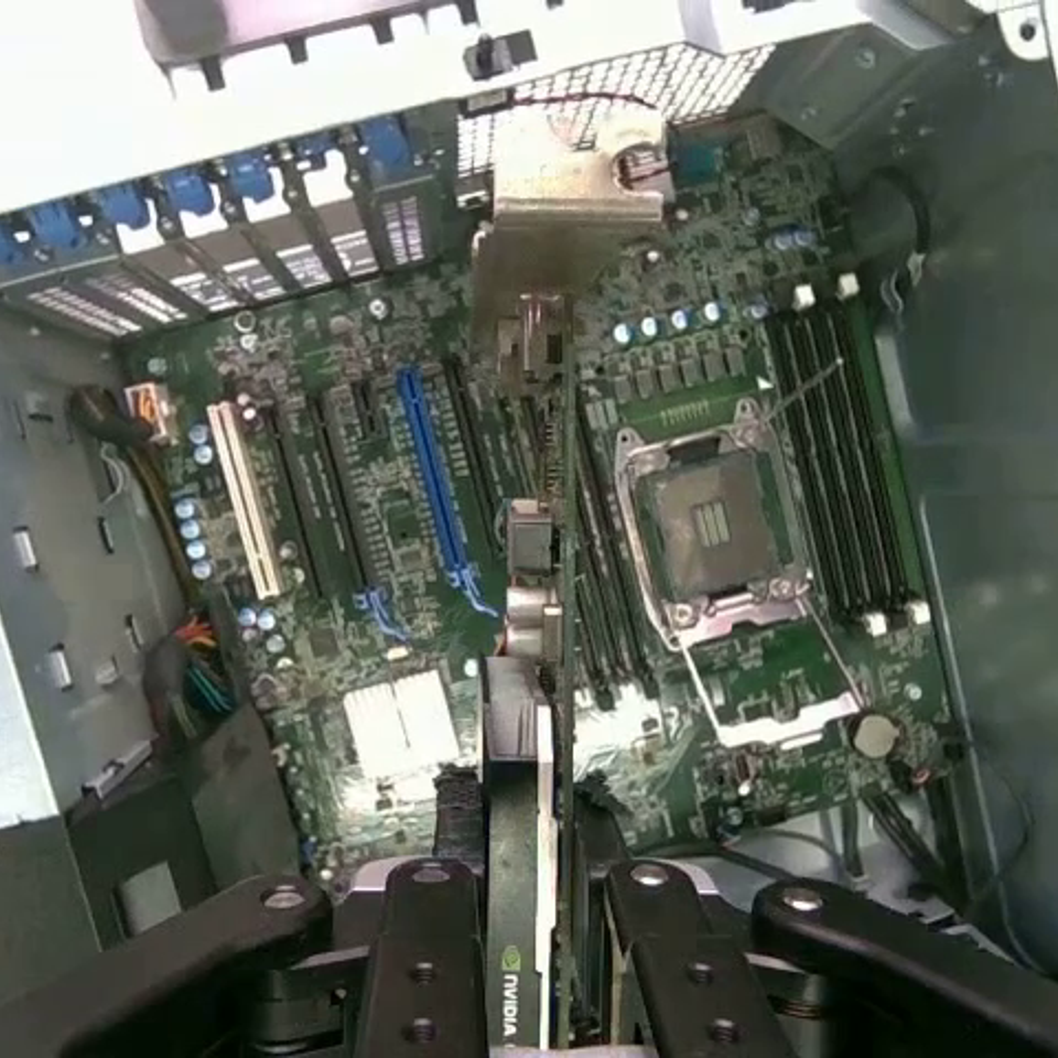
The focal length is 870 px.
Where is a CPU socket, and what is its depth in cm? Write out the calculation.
Location: (702, 497)
Endpoints: (690, 435), (735, 626)
Size in pixels = √((735 - 690)² + (626 - 435)²) = 196 px
Real size ≈ 8.7 cm
Depth = focal length × real size / size in pixels = 870 × 8.7 / 196 = 38.6 cm
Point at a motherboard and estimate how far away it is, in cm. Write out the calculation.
Location: (349, 452)
Endpoints: (232, 667), (890, 431)
Size in pixels = √((890 - 232)² + (667 - 431)²) = 699 px
Real size ≈ 31.1 cm
Depth = focal length × real size / size in pixels = 870 × 31.1 / 699 = 38.7 cm
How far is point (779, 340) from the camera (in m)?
0.383
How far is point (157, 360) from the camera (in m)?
0.377
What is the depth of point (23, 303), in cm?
28.8
